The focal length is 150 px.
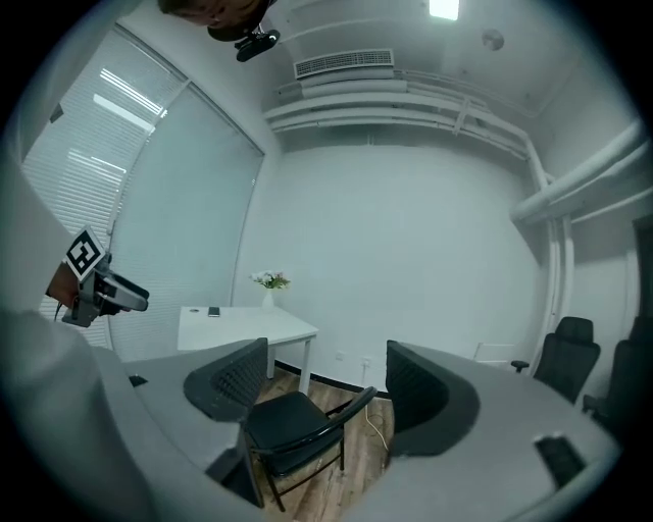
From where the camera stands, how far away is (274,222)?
1.704 metres

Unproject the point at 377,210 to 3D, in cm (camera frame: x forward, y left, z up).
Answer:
(140.1, -48.0, 53.7)

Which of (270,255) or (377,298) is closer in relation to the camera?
(377,298)

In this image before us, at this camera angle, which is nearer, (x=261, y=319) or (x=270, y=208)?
(x=261, y=319)

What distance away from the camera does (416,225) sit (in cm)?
128.6

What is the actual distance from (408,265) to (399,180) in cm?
86.4

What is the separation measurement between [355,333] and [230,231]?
5.021ft

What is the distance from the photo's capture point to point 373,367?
1.273 m

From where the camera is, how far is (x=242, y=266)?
59.39 inches

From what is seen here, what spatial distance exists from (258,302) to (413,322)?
62.96 inches

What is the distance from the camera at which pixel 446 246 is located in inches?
47.04

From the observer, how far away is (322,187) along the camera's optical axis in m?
1.583

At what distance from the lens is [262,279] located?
111.8 centimetres

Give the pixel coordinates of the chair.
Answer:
(291,427)

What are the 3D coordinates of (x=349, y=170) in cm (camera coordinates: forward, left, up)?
(151.7, -24.2, 104.4)

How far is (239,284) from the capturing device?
1500 mm

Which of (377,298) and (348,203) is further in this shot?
(348,203)

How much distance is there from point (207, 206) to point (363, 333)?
1761mm
